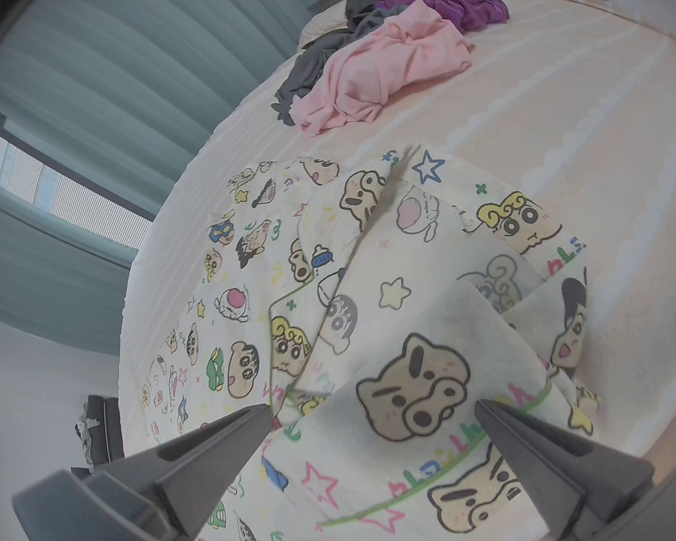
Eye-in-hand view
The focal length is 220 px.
(1) Give me the range from the camera to the surface at [343, 402]. Roughly is fine. Say it as you would aloud.
Solution: ten centimetres
(2) Now find how far the surface at [343, 402] is from the surface at [381, 236]. Roughly is fine. Say it as you would aloud.
Solution: eleven centimetres
(3) I want to know how far the surface at [307, 184] is from the camera. Roughly is fine. Say it as you would aloud.
Solution: twenty-two centimetres
(4) Estimate the camera's range to the surface at [378, 219]. Roughly is fine. Say it as you would aloud.
Solution: seventeen centimetres
